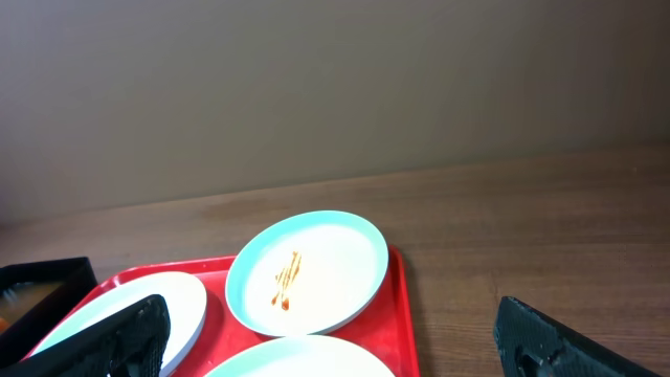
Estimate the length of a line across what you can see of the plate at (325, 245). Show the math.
Physical size ≈ 18.2 cm
Edge pixels: (227, 277), (386, 268)
Apparent size = √((386 − 227)² + (277 − 268)²) = 159 px
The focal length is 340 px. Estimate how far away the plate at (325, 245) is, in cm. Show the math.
Distance = focal length × physical size / apparent size = 340 × 18.2 / 159 = 38.9 cm
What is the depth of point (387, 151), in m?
0.613
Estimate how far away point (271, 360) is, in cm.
29.2
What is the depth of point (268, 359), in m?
0.293
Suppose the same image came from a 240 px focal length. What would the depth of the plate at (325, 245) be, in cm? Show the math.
Distance = focal length × physical size / apparent size = 240 × 18.2 / 159 = 27.5 cm
